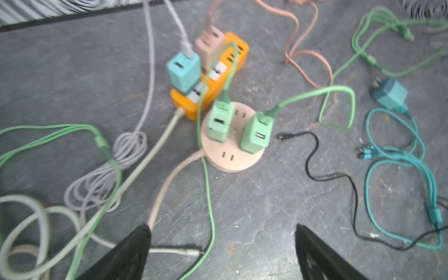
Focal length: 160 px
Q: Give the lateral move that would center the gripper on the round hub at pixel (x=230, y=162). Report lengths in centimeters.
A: Right 1.4 centimeters
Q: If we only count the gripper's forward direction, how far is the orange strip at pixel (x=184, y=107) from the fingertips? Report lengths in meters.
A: 0.171 meters
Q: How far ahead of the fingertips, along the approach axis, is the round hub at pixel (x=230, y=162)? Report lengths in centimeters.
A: 12.6 centimeters
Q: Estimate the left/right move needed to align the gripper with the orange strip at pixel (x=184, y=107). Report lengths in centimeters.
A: Left 5.4 centimeters
